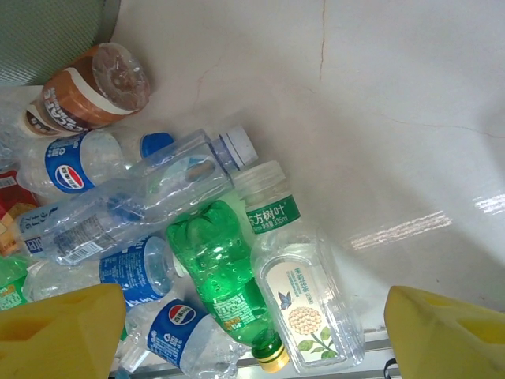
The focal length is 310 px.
Q: Would you need to add to the blue label seen at x=172, y=327's x-coordinate to reach the centre's x?
A: Yes
Q: Hooking the blue label seen at x=172, y=327 and towing it leftward across the picture would take it which way, toward the centre or away from the centre?
A: Away from the centre
Q: Which of the yellow cap seen at x=272, y=363 or the green bottle seen at x=211, y=248 survives longer if the picture is cropped upward from its bottom?
A: The green bottle
